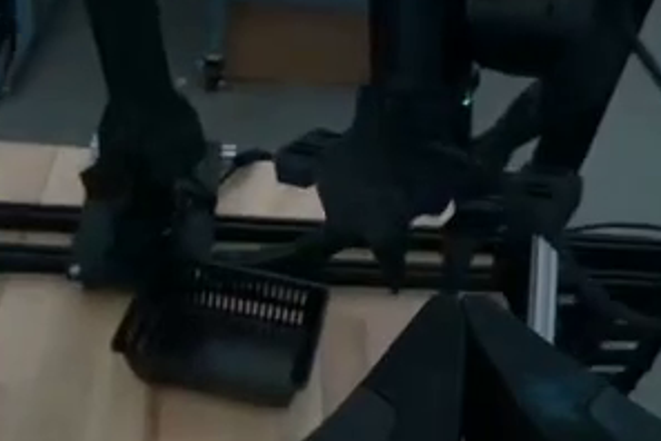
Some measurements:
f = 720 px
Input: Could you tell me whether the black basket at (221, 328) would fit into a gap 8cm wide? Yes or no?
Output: no
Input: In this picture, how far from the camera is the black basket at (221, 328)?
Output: 25.5in
